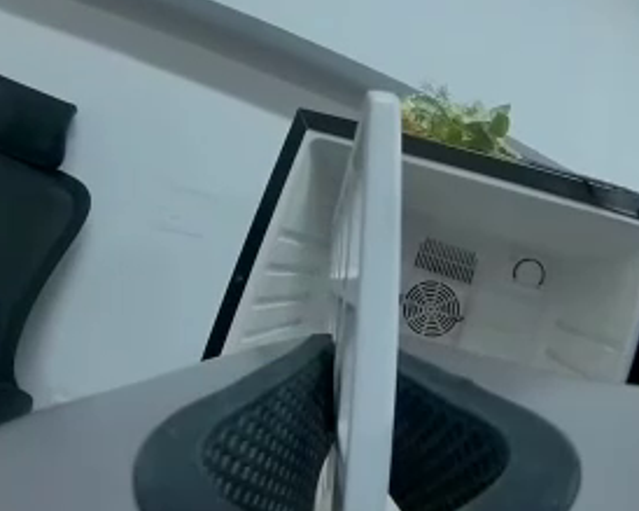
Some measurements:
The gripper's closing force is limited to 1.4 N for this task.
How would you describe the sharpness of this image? Somewhat soft and blurry
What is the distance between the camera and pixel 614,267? The camera is 30.8 centimeters from pixel 614,267.
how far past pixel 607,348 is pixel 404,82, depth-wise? 44.3 centimeters more distance.
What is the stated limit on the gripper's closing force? 1.4 N
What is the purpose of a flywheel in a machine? A flywheel stores rotational energy and helps to keep the machine's speed steady.
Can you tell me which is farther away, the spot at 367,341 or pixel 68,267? That's pixel 68,267.
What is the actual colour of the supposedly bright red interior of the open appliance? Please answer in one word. White
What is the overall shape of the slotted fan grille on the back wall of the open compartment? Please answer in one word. Circular
